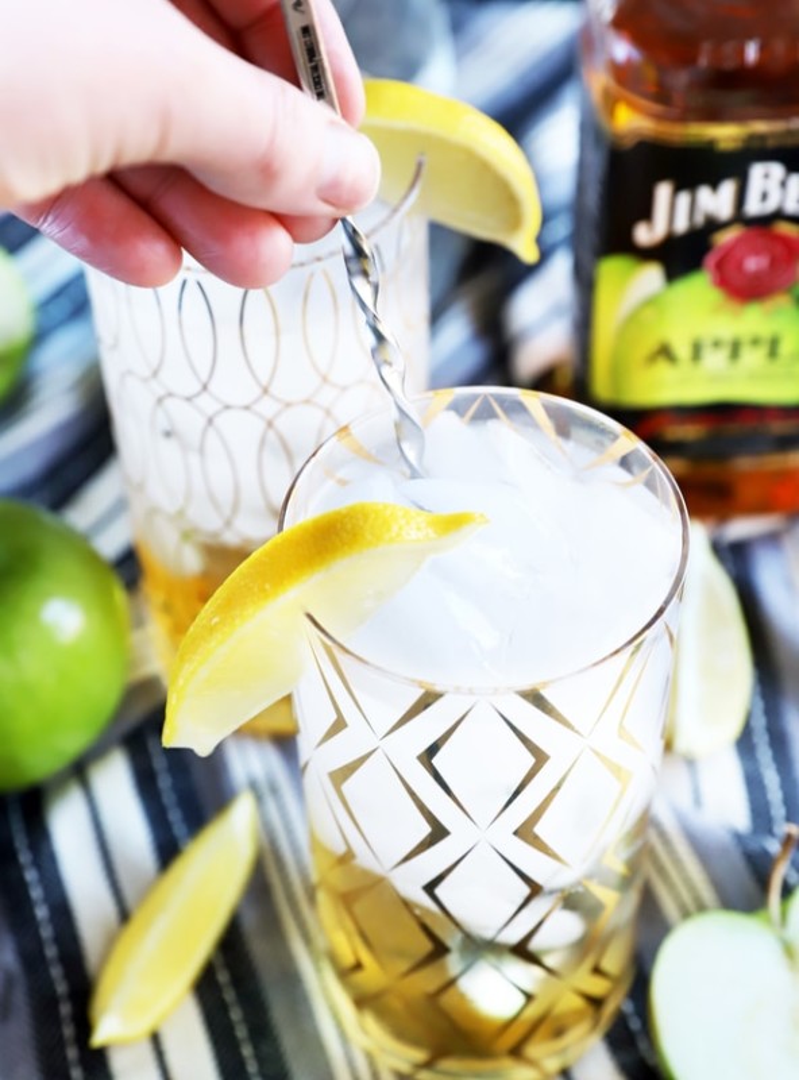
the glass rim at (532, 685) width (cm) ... 8.3
